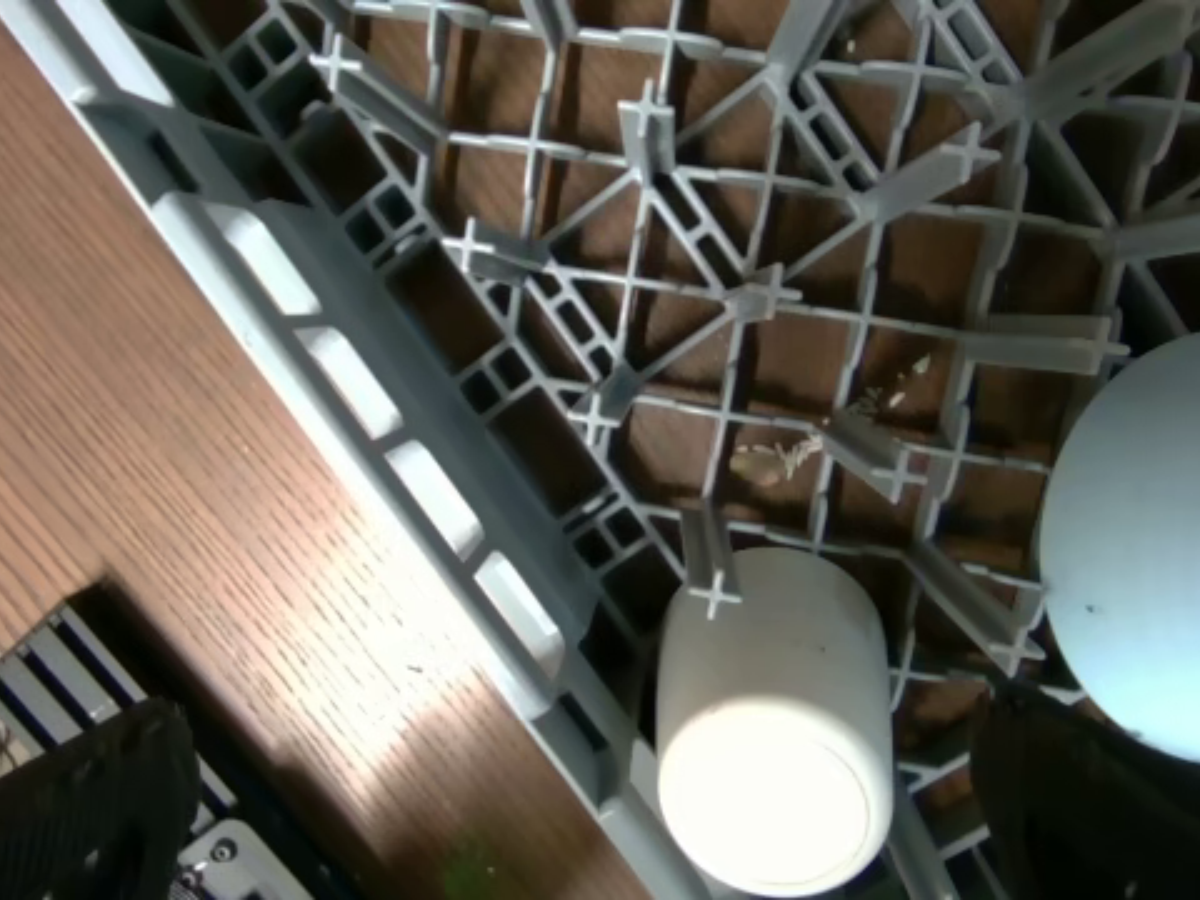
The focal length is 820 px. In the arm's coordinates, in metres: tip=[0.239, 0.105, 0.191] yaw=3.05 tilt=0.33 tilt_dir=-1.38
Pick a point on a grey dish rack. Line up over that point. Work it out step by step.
Grey dish rack: pixel (211, 96)
Spot straight below the gripper: (622, 470)
Gap right in the picture ≈ -0.138 m
Gap up in the picture ≈ 0.124 m
Picture right, in the arm's axes = (cos(yaw), sin(yaw)) = (cos(3.05), sin(3.05)) = (-0.996, 0.091)
Picture up, in the arm's axes = (-sin(yaw), cos(yaw)) = (-0.091, -0.996)
Move = gap right × picture right + gap up × picture up = -0.138 × (-0.996, 0.091) + 0.124 × (-0.091, -0.996) = (0.126, -0.136) m
Goal = tip + move = (0.239, 0.105) + (0.126, -0.136) = (0.365, -0.031) m
Distance to move = √(0.126² + (-0.136)²) = 0.185 m
Lined up to begin with (within 0.02 m)? 0.185 ≥ 0.02, so no
